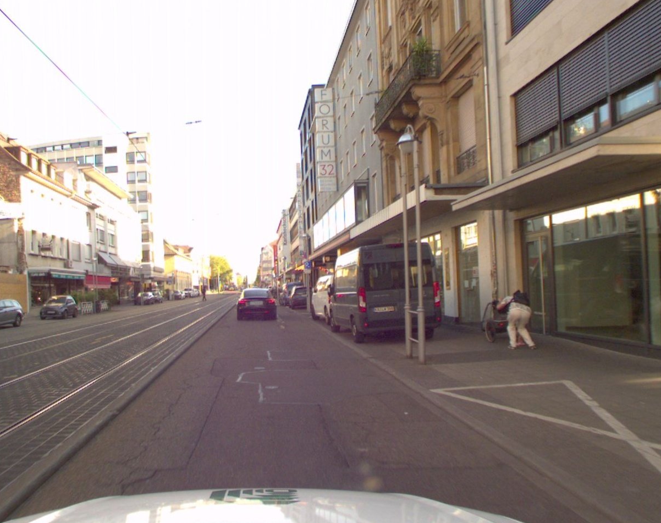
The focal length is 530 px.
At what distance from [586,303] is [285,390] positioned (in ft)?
28.7

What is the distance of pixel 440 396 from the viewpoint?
7.26 meters

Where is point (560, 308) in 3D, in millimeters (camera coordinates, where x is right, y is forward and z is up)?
(4975, 12894, -1067)

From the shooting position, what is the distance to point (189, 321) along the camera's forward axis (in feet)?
73.5

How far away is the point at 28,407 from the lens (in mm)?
6125

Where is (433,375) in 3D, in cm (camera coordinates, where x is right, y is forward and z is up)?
(155, 886, -181)

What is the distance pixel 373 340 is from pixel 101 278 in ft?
139

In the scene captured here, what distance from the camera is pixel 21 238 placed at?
35.6m

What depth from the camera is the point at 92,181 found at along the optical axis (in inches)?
2263

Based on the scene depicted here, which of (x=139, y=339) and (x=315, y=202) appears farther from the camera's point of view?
(x=315, y=202)

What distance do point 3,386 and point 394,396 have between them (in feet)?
19.6

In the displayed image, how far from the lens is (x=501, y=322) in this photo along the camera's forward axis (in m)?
12.5

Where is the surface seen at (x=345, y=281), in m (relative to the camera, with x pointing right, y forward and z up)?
(0.28, 14.79, -0.56)

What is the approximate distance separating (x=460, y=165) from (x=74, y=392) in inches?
556

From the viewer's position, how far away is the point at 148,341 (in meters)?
14.0

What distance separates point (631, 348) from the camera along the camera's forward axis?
412 inches

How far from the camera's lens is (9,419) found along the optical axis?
5.50 metres

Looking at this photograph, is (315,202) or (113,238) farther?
(113,238)

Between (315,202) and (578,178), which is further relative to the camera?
(315,202)

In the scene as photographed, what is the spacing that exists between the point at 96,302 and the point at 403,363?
123 ft

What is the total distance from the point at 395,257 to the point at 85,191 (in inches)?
1909

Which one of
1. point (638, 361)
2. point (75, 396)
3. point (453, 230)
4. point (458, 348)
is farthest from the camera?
point (453, 230)

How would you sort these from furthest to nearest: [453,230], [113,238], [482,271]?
[113,238] > [453,230] > [482,271]
